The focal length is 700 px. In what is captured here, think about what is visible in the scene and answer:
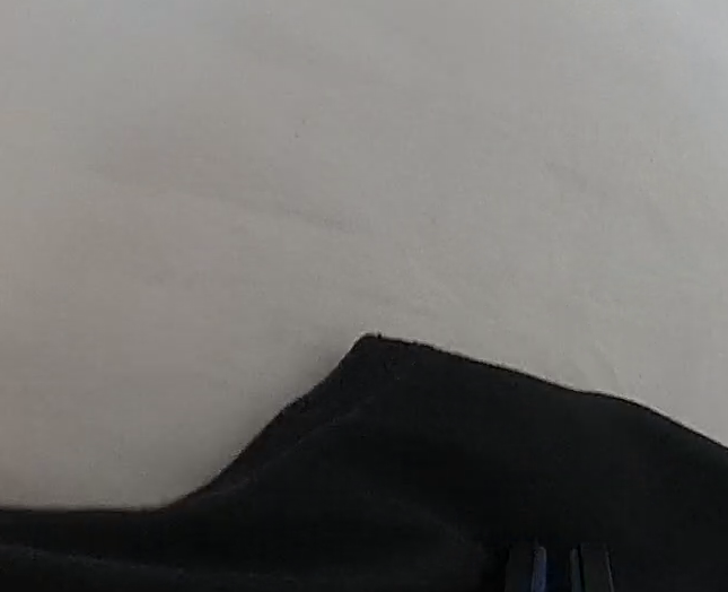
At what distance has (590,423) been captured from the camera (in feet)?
0.47

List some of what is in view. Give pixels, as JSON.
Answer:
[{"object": "bed", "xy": [236, 110]}]

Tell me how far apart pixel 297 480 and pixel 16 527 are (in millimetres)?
52

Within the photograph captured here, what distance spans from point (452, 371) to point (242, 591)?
0.191 feet

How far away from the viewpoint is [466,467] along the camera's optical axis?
5.08 inches

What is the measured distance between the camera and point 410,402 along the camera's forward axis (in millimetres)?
130

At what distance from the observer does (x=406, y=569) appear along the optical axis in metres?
0.11

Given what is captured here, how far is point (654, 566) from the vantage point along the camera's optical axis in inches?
5.39

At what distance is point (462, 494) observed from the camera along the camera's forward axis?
0.13 metres

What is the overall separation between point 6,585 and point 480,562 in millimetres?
83

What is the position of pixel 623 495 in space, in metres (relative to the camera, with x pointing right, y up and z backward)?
(0.055, -0.043, -0.139)

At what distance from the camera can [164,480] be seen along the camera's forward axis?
0.405ft

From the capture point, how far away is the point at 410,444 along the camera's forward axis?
0.13 m

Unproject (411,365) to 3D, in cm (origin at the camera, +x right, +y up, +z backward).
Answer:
(0.9, -1.3, -13.3)
